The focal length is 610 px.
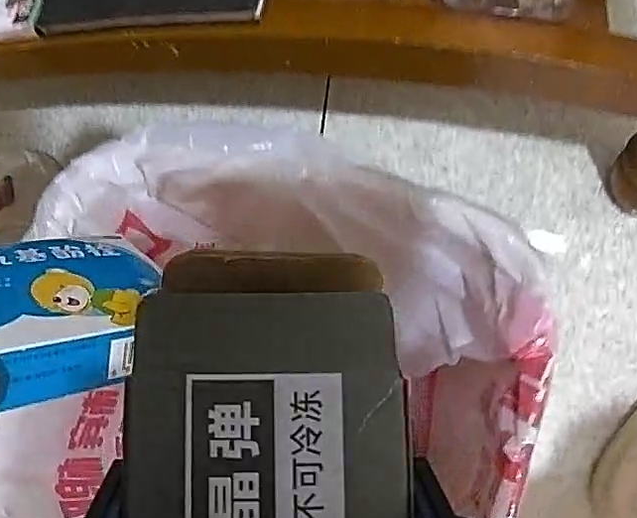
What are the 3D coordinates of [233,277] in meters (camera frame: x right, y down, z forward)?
(-0.016, 0.003, 0.117)

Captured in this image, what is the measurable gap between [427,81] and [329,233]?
138 mm

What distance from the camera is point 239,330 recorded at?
0.351 feet

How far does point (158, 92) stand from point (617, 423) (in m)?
0.474

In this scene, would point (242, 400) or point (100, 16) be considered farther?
point (100, 16)

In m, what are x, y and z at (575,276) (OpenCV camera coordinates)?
(0.195, 0.009, 0.434)

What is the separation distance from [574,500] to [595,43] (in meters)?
0.312

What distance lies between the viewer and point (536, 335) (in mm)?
213

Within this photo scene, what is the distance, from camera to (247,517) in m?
0.094

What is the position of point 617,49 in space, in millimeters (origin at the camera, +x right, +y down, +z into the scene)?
(161, -116, 287)

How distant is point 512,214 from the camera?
17.82 inches

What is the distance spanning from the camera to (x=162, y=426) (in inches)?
3.92

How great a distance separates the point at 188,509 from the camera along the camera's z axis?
9.4 centimetres

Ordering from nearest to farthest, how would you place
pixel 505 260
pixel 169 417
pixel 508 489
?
1. pixel 169 417
2. pixel 508 489
3. pixel 505 260

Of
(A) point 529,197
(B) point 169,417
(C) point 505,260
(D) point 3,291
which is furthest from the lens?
(A) point 529,197

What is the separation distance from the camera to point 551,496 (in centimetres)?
40.0

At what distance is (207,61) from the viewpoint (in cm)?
36.1

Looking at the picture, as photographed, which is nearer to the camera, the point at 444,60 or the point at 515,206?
the point at 444,60

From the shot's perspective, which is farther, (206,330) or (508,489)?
(508,489)

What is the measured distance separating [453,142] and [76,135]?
0.340m

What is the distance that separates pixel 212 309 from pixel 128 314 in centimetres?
6.3

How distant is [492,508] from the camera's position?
0.206m
